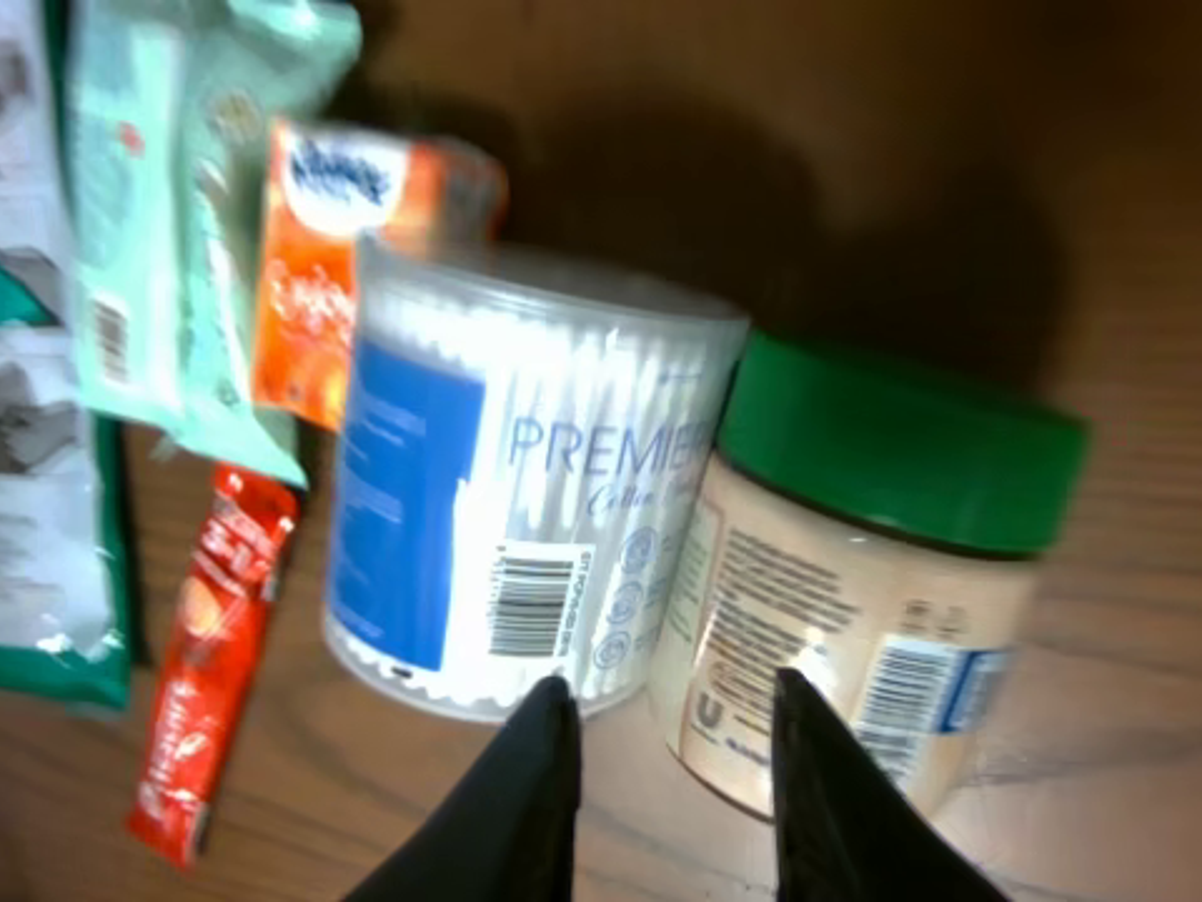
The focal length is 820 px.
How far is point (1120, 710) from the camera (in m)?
0.188
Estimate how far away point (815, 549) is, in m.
0.135
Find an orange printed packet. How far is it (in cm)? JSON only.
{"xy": [411, 189], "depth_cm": 18.7}
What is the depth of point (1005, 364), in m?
0.182
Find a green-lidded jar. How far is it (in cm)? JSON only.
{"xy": [892, 477], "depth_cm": 13.0}
